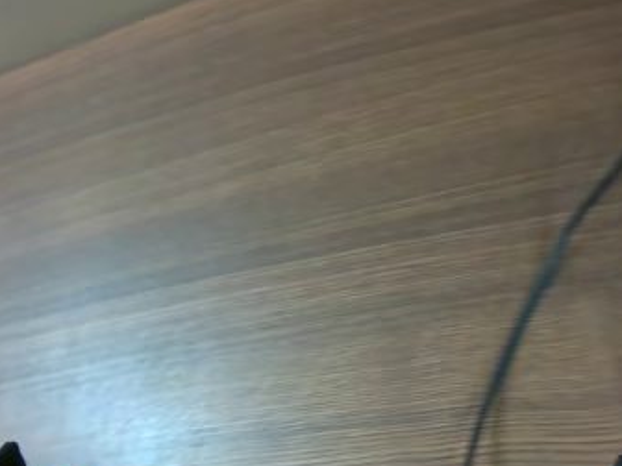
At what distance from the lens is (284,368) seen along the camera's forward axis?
334mm

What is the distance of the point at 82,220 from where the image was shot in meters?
0.43

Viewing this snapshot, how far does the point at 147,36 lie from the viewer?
18.48 inches

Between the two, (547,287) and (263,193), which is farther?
(263,193)

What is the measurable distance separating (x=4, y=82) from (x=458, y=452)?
463mm

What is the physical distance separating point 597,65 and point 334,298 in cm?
19.4

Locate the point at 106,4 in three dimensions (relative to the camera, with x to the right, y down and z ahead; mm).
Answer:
(-158, -177, 474)

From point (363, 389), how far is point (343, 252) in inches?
3.11

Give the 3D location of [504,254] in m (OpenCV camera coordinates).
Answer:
(0.102, 0.011, 0.314)

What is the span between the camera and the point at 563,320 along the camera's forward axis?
0.29 metres

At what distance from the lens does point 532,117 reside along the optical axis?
1.101ft

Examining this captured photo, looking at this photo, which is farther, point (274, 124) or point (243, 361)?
point (274, 124)

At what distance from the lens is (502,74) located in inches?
13.83

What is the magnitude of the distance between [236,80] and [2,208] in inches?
8.10

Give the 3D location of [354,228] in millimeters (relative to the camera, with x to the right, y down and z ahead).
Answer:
(25, -2, 350)

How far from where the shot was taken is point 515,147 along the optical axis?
33.3cm

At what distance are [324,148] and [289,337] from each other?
4.69 inches

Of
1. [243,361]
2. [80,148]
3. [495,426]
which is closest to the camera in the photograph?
[495,426]

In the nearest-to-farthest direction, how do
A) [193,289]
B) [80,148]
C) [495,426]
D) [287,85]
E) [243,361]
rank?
1. [495,426]
2. [243,361]
3. [193,289]
4. [287,85]
5. [80,148]

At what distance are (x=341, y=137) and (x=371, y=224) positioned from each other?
63 mm

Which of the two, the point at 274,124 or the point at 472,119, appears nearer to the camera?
the point at 472,119

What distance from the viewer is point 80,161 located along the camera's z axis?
0.45m

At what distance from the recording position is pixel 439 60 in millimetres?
370
